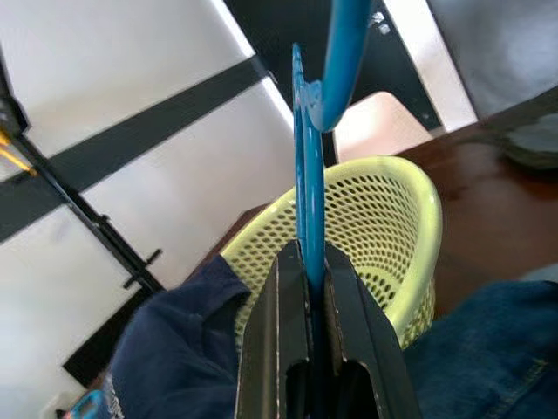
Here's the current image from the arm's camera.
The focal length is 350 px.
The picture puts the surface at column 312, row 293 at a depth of 8 cm.
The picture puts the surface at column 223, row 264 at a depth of 44 cm.
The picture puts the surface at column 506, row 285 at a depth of 23 cm.
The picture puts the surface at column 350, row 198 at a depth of 41 cm.
